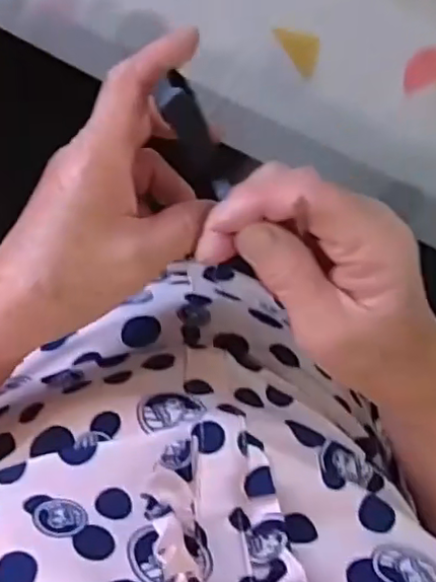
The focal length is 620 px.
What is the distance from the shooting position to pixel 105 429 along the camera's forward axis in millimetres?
279

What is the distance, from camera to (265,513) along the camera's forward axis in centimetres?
26.6

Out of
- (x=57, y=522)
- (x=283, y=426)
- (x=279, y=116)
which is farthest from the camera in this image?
(x=279, y=116)

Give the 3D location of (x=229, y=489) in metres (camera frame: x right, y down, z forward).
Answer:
(0.003, 0.081, 0.266)

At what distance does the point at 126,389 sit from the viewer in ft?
0.97

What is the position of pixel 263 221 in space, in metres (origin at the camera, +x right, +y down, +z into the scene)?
(0.017, -0.028, 0.254)

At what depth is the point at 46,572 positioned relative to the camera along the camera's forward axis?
220 millimetres

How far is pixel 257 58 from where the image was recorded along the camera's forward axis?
35.5cm

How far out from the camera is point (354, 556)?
26.2 centimetres

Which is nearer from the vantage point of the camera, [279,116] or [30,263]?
[30,263]

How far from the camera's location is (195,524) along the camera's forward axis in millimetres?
257

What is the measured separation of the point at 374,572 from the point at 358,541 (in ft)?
0.06

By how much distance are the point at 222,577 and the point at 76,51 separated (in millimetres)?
264

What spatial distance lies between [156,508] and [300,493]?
66 mm

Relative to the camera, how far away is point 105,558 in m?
0.23

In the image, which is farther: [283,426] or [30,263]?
[283,426]

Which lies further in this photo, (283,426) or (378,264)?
(283,426)

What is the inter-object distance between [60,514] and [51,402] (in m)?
0.07

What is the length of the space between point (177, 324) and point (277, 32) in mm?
176

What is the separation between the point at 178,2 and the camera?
1.104 feet

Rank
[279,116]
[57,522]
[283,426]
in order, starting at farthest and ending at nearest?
[279,116] > [283,426] > [57,522]

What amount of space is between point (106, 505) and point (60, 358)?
4.25 inches

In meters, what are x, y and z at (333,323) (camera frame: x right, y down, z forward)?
(0.044, 0.012, 0.262)
